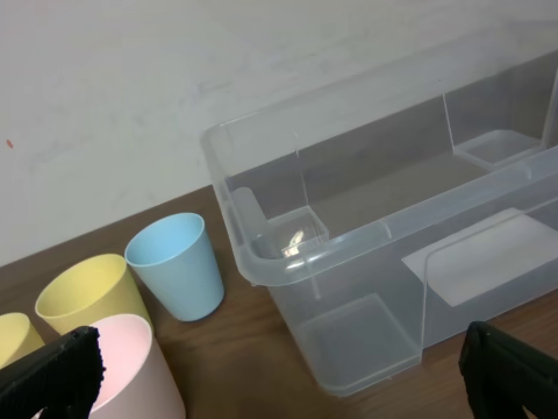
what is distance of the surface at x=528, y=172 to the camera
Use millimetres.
195 mm
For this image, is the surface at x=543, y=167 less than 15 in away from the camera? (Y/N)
Y
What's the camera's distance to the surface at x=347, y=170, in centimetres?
47.0 cm
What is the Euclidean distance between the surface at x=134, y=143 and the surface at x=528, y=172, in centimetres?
51.0 cm
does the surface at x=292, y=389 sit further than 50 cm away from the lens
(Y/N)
N
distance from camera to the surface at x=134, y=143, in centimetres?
56.2 cm
